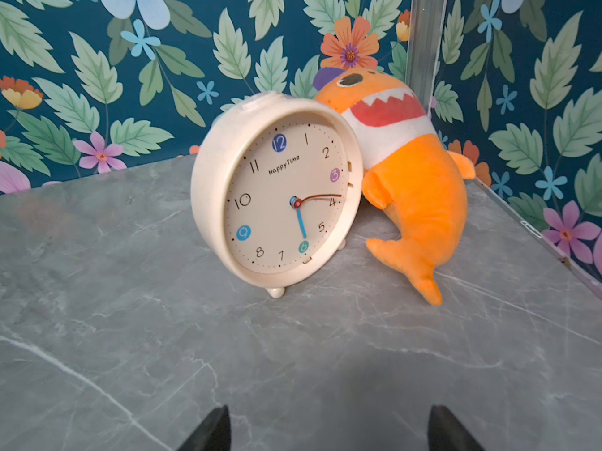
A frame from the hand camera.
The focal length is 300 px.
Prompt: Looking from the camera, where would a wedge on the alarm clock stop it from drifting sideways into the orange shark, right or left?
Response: right

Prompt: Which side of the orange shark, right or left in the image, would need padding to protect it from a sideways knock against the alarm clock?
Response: left

